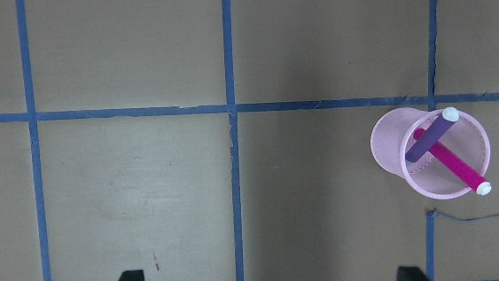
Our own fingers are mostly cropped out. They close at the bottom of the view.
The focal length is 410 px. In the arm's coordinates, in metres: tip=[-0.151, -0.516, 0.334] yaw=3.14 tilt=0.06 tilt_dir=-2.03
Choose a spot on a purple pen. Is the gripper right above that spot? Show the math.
Purple pen: at (448, 118)
Where the gripper would land: (242, 158)
Gap right in the image ~ 0.188 m
Gap up in the image ~ 0.049 m
Image right, in the arm's axes = (cos(yaw), sin(yaw)) = (cos(3.14), sin(3.14)) = (-1.000, 0.002)
Image up, in the arm's axes = (-sin(yaw), cos(yaw)) = (-0.002, -1.000)
Move = gap right * image right + gap up * image up = 0.188 * (-1.000, 0.002) + 0.049 * (-0.002, -1.000) = (-0.188, -0.049) m
New position = tip + move = (-0.151, -0.516) + (-0.188, -0.049) = (-0.339, -0.565) m
Length of the move = sqrt((-0.188)**2 + (-0.049)**2) = 0.194 m
Lined up (within 0.02 m)? 0.194 >= 0.02, so no
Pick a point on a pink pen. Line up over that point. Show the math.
Pink pen: at (445, 156)
Where the gripper would land: (242, 158)
Gap right in the image ~ 0.208 m
Gap up in the image ~ 0.007 m
Image right, in the arm's axes = (cos(yaw), sin(yaw)) = (cos(3.14), sin(3.14)) = (-1.000, 0.002)
Image up, in the arm's axes = (-sin(yaw), cos(yaw)) = (-0.002, -1.000)
Move = gap right * image right + gap up * image up = 0.208 * (-1.000, 0.002) + 0.007 * (-0.002, -1.000) = (-0.208, -0.007) m
New position = tip + move = (-0.151, -0.516) + (-0.208, -0.007) = (-0.359, -0.523) m
Length of the move = sqrt((-0.208)**2 + (-0.007)**2) = 0.208 m
Lined up to begin with (within 0.02 m)? 0.208 >= 0.02, so no
